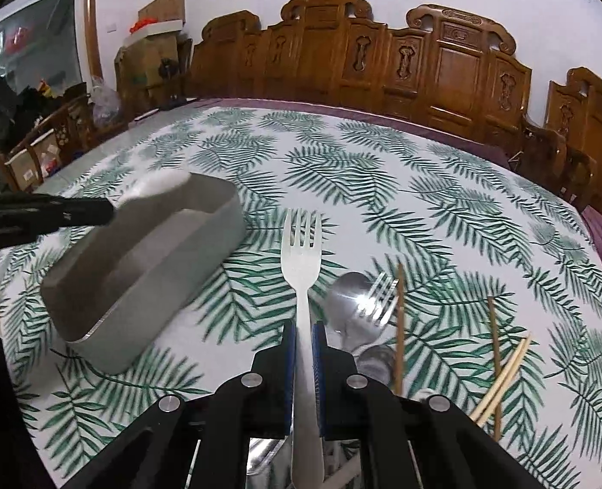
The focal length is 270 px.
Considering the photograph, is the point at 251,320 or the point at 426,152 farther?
the point at 426,152

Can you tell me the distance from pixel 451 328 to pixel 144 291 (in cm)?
24.3

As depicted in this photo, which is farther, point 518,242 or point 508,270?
point 518,242

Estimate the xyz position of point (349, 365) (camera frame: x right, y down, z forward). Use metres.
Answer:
(0.018, 0.044, 0.088)

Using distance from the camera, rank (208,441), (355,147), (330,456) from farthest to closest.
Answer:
1. (355,147)
2. (330,456)
3. (208,441)

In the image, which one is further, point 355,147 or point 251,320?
point 355,147

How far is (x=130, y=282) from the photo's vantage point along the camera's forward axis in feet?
0.737

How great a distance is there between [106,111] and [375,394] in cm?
211.7

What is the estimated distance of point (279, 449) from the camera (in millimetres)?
127

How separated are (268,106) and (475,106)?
981 millimetres

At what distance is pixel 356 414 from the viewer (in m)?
0.066

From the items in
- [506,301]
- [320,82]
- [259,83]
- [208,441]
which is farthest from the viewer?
[259,83]

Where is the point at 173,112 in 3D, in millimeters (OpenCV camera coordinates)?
(-485, -514, 840)

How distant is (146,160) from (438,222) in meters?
0.548

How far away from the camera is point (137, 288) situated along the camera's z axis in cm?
15.8

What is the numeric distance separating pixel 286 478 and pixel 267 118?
0.692 metres

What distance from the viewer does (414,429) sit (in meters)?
0.059

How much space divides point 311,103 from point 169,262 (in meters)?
1.308

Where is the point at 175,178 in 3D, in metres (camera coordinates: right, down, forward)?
(-0.103, -0.056, 0.197)

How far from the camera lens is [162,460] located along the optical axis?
0.041m

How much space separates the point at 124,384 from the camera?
0.150 metres

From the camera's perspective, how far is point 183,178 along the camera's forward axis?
8.11 inches

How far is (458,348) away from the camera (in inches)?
6.80
